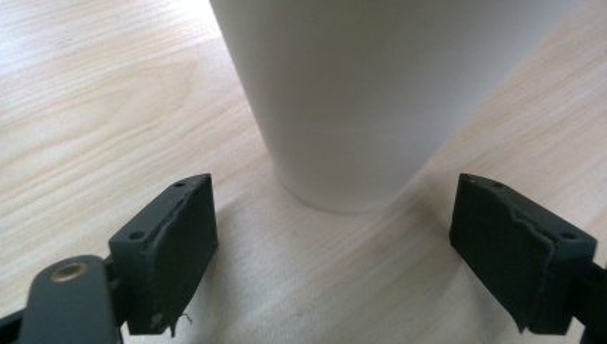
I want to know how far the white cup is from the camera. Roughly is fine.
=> Approximately 0.05m.
